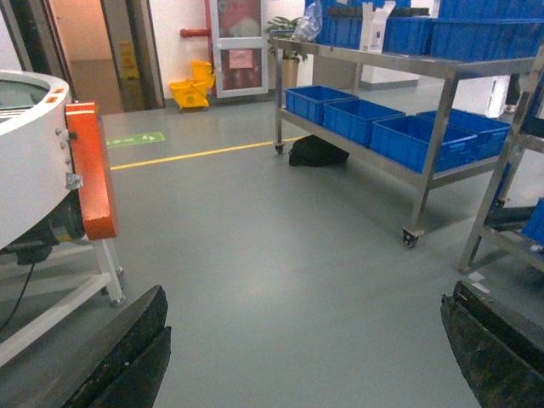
* **the point at (467, 48) camera depth:** 1.57 metres
* **the point at (112, 366) to the point at (351, 17) straight line:** 2.23 metres
* **proximity winner the point at (500, 19) vs the point at (351, 17):** the point at (500, 19)
